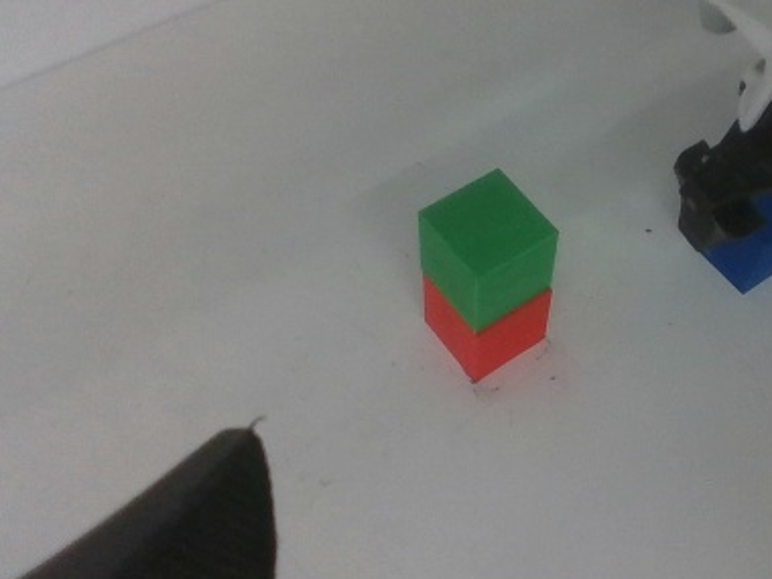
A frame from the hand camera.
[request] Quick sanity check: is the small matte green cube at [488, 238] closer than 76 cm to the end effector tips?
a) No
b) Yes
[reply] b) Yes
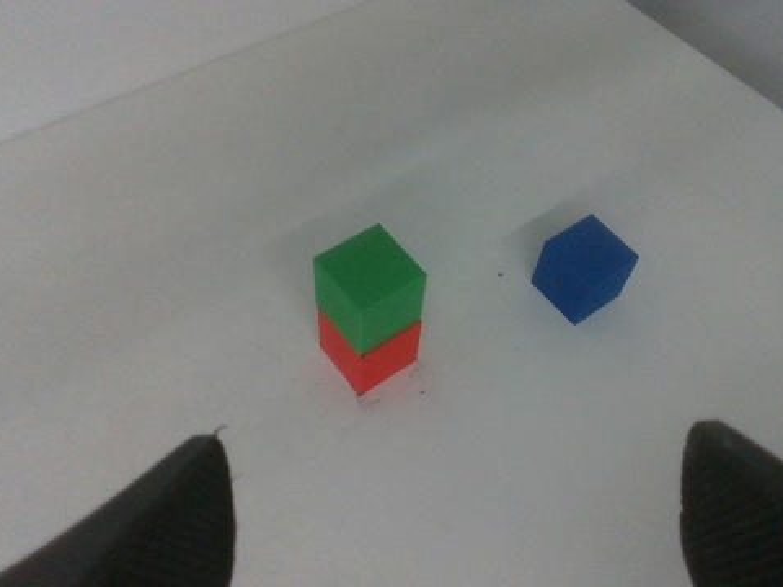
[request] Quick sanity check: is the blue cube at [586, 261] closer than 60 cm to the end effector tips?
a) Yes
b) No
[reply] a) Yes
